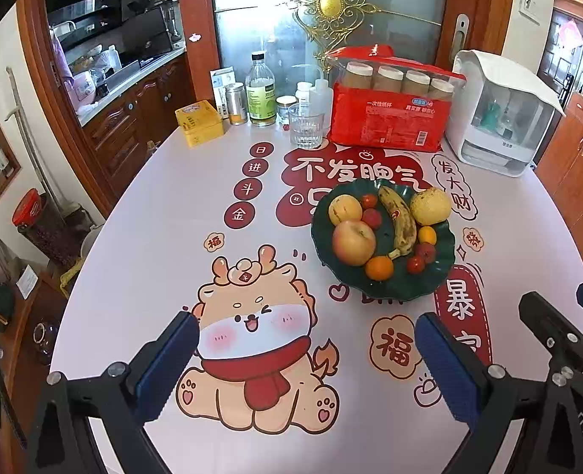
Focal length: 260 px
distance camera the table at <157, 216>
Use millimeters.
It's 460 mm away.
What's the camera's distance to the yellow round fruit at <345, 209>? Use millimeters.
About 382 mm.
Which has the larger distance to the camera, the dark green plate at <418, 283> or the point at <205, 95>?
I think the point at <205, 95>.
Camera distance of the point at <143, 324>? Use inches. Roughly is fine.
Somewhere near 13 in.
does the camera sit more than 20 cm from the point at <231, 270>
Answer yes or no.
Yes.
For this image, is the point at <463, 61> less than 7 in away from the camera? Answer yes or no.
No.
